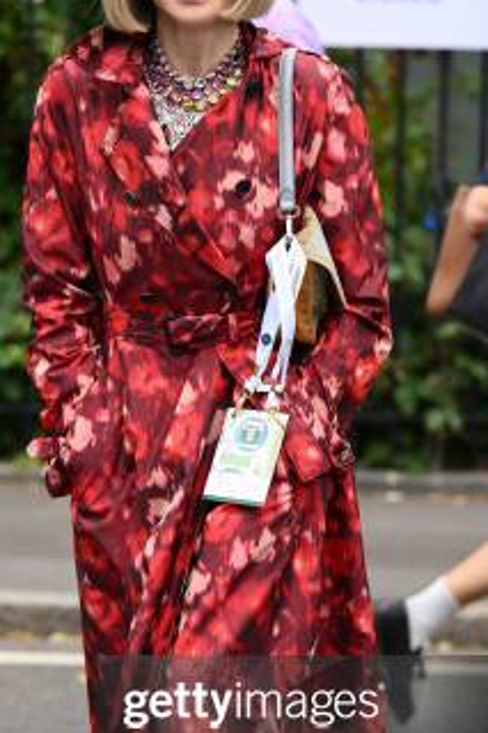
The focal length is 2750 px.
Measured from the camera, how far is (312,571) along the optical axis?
4028 mm

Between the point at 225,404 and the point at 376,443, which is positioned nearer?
the point at 225,404

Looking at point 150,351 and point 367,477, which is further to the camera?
point 367,477

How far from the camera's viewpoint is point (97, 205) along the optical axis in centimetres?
411

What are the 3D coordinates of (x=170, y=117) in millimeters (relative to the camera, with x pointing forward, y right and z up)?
(4110, -109, 370)

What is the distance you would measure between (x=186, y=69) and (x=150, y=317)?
0.38m

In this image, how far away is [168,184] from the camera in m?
4.04

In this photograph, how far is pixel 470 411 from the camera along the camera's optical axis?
36.3 ft

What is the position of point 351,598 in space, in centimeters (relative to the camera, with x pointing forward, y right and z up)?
(418, 16, -35)

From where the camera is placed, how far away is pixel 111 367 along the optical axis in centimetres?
411

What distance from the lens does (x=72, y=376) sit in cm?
412

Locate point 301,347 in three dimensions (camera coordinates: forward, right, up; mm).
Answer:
(4136, 86, 29)

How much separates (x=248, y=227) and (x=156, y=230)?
5.4 inches

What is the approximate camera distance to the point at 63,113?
4.14 meters

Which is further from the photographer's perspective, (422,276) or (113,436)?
(422,276)

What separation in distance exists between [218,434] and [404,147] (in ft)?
22.9

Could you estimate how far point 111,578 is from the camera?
407 centimetres

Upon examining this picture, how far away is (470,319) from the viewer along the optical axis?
5701 millimetres

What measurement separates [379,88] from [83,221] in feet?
23.3

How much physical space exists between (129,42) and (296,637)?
3.08ft

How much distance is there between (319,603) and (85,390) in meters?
0.47
